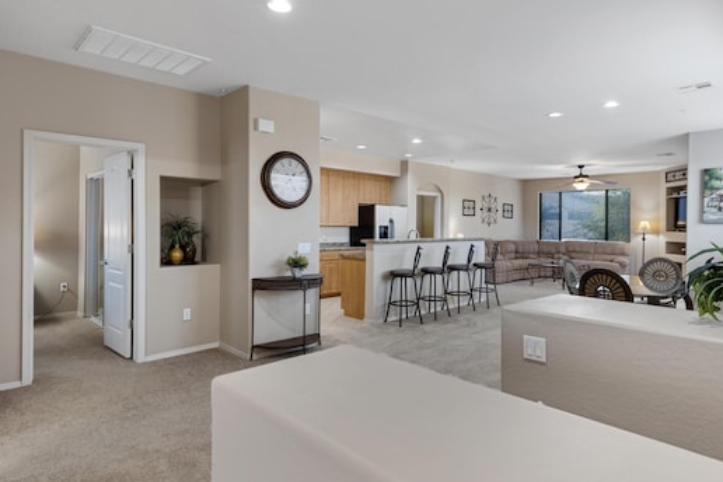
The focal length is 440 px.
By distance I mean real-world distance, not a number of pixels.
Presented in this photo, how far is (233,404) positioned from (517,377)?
4.90 ft

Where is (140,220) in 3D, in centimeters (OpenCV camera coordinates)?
(-208, -20, 435)

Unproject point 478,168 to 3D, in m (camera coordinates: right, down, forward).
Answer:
(2.79, -1.72, 10.18)

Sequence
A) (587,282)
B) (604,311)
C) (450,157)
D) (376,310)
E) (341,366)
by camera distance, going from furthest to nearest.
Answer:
(450,157) > (376,310) > (587,282) > (604,311) > (341,366)

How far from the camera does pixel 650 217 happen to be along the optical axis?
9908 mm

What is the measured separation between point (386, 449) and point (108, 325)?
492 cm

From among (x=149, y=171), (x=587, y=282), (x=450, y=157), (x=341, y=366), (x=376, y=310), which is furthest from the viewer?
(x=450, y=157)

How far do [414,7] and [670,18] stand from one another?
170 centimetres

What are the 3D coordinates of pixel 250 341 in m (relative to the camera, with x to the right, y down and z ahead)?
(-1.07, 0.97, 4.39)

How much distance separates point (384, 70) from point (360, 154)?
179 inches

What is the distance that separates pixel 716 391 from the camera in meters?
1.44

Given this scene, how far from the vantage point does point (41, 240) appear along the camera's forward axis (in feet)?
20.4

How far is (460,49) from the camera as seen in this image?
3305 millimetres

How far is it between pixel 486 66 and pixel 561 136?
3284mm

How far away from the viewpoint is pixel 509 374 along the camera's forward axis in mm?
2122

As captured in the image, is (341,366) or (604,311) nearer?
(341,366)

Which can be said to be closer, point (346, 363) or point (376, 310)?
point (346, 363)

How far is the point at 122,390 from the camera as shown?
3679mm

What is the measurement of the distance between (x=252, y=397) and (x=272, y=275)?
355 centimetres

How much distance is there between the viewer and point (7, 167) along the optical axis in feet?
12.1

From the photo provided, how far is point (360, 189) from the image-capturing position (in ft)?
29.0

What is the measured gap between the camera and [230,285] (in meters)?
4.66

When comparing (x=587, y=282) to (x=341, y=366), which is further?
(x=587, y=282)
